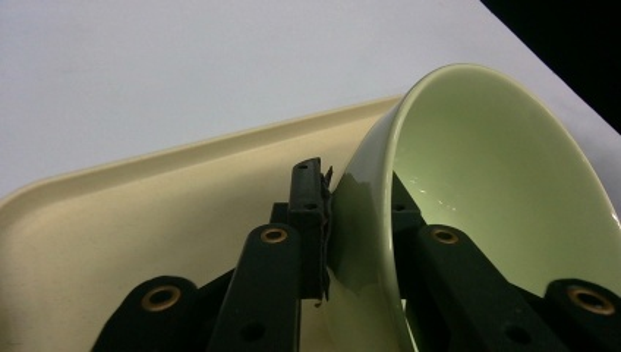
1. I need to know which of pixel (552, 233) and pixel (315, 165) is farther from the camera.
pixel (552, 233)
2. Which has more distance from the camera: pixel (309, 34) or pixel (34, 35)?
pixel (309, 34)
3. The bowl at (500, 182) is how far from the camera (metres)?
0.173
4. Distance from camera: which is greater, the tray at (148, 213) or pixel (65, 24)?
pixel (65, 24)
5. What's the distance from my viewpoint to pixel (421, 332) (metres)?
0.068
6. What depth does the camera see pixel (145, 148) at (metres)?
0.182
